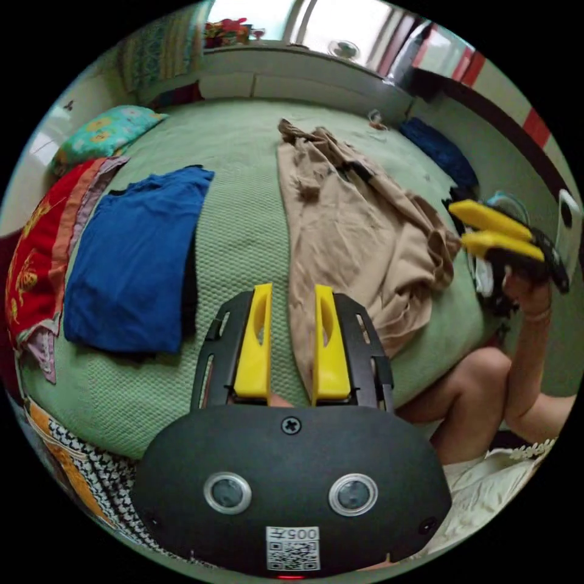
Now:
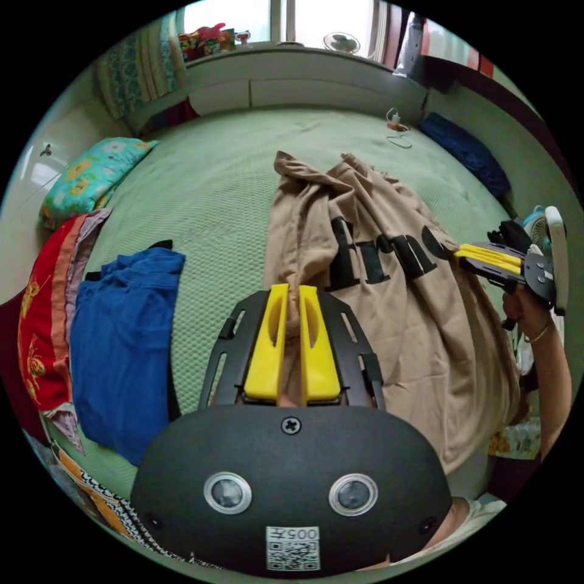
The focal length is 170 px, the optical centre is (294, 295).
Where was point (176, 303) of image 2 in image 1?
[205, 196]
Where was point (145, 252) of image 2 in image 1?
[180, 170]
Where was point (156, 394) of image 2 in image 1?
[178, 244]
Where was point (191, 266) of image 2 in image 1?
[218, 179]
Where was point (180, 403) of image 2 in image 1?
[197, 256]
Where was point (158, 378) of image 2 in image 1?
[184, 233]
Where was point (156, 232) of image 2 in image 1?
[182, 165]
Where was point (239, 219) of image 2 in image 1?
[254, 160]
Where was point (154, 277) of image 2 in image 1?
[191, 179]
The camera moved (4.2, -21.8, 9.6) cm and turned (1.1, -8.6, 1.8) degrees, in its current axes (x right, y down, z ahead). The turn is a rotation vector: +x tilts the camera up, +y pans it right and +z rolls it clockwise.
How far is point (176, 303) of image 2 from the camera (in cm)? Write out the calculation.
In image 1: (205, 196)
Lens distortion: too large to triangulate
Estimated depth ≈ 24.0 cm
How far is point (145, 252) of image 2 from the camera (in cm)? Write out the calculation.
In image 1: (180, 170)
Lens distortion: too large to triangulate
Estimated depth ≈ 26.0 cm
